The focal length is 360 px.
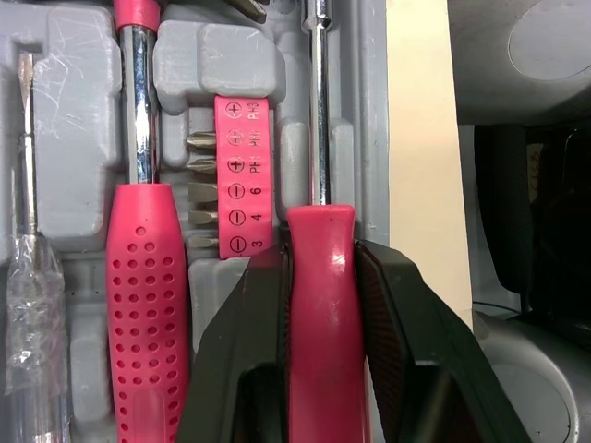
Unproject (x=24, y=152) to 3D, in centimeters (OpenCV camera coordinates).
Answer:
(-7.6, -2.0, 10.2)

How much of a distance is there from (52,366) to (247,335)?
8.1 cm

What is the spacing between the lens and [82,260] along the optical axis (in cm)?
10.8

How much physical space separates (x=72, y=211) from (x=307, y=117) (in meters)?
0.077

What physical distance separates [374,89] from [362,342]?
7.8 cm

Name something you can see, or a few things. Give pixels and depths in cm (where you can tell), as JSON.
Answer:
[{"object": "clear-handled screwdriver", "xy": [32, 276]}, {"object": "pink bit holder", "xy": [243, 175], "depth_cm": 10.9}]

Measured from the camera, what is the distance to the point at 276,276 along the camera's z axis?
7.6 centimetres

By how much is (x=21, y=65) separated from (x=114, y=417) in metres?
0.108

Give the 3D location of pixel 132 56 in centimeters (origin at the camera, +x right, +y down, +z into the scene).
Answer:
(-4.8, -4.9, 10.6)

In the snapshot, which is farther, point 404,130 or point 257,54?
point 404,130

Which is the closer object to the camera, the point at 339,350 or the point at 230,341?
the point at 230,341

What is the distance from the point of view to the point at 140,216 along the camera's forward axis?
104mm

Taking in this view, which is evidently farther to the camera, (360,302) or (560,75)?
(560,75)

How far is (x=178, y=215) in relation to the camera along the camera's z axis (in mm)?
114

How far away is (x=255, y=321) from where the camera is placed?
0.211 feet

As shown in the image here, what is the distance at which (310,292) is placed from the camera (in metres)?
0.088

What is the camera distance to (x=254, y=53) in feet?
0.366

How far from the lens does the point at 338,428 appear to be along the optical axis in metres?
0.084
